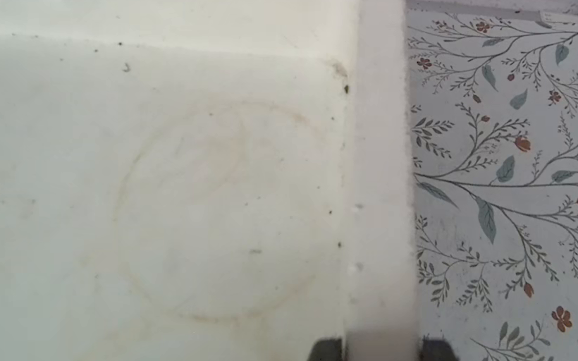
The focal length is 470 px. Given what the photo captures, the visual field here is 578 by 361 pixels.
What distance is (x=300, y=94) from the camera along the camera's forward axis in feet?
0.51

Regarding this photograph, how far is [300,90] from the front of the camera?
0.16 meters

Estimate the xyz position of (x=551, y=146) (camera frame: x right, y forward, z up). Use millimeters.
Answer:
(261, 432, 30)

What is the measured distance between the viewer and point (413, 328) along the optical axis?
9.4 cm

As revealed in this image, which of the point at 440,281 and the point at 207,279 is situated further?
the point at 440,281

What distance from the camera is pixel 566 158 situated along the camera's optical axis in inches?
16.73

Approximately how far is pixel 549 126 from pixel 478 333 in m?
0.21

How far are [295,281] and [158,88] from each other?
7.7 centimetres

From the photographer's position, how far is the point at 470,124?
44.6 cm

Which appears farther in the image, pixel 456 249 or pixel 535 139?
pixel 535 139

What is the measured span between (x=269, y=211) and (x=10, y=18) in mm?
116

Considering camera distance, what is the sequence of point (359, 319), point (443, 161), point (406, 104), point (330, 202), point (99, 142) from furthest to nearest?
1. point (443, 161)
2. point (99, 142)
3. point (330, 202)
4. point (406, 104)
5. point (359, 319)

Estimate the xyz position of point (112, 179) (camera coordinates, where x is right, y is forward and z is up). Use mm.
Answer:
(-50, 154, 2)

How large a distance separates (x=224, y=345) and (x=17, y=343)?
0.05 meters

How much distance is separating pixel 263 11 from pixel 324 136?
0.04 m

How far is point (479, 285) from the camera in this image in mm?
382

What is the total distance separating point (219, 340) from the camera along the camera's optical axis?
0.13 meters

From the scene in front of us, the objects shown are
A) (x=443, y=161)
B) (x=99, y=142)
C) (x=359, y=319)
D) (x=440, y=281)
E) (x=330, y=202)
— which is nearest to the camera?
(x=359, y=319)

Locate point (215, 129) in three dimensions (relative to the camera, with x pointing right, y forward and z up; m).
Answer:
(-0.022, 0.155, 0.016)

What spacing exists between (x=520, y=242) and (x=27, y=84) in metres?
0.37

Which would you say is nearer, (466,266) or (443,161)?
(466,266)

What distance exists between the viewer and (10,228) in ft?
0.50

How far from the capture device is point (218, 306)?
0.13 meters
